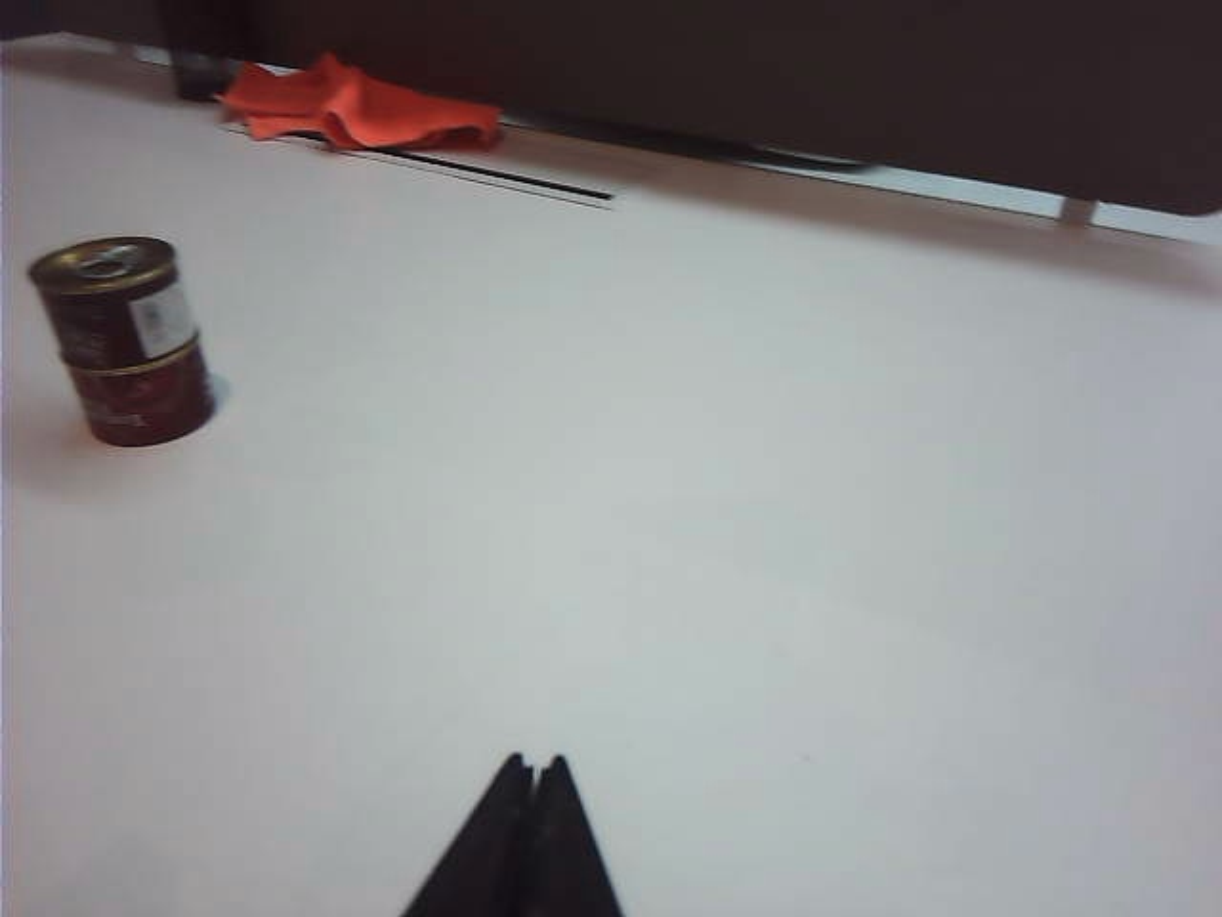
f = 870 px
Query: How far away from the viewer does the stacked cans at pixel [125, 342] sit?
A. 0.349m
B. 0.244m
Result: A. 0.349m
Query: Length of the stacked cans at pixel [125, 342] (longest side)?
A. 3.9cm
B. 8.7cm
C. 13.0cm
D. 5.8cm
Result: B. 8.7cm
